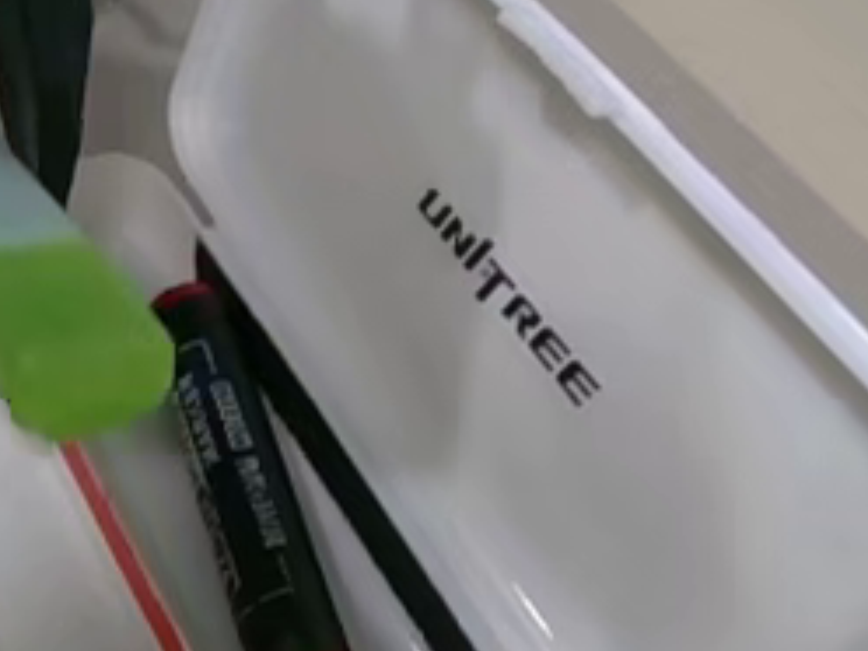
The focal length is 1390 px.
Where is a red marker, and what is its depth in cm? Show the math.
Position in the image: (271, 579)
Edge pixels: (228, 595), (317, 566)
Size in the image = √((317 - 228)² + (595 - 566)²) = 94 px
True size ≈ 1.7 cm
Distance = focal length × true size / size in the image = 1390 × 1.7 / 94 = 25.1 cm
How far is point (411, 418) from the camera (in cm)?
27.6
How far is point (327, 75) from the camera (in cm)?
28.1
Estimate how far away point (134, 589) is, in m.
0.254
